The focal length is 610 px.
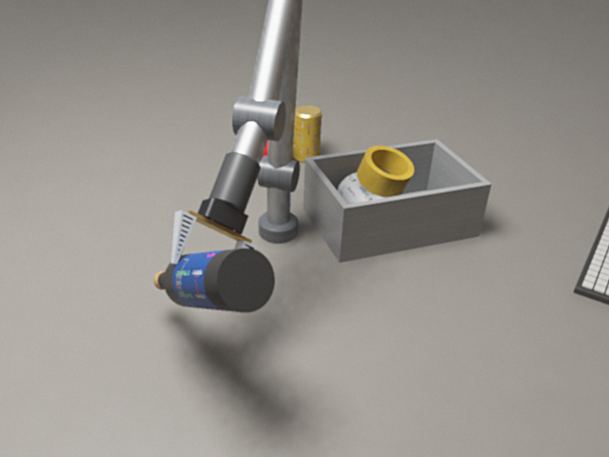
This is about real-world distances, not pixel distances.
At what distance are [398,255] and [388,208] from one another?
107 millimetres

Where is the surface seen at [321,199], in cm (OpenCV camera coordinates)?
(3.2, -5.6, 118.7)

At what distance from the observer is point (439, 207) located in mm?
1159

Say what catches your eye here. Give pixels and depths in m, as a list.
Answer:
- bottle (219, 280): 0.697 m
- can (306, 132): 1.428 m

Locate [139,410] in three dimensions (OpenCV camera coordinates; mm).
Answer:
(-231, 255, 846)

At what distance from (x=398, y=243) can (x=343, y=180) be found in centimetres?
19.6

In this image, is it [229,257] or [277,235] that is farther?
[277,235]

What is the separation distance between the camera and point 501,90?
1.90 metres

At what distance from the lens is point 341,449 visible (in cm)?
81.0

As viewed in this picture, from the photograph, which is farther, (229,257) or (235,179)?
(235,179)

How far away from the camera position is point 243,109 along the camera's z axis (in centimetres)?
88.9

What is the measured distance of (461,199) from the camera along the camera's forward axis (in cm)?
116.8

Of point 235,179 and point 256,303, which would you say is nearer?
point 256,303

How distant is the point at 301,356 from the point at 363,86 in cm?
116.8

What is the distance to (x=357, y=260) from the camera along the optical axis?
1158 mm

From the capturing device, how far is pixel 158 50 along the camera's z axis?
2.14 metres

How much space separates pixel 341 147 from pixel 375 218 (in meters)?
0.47

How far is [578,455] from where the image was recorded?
822 mm
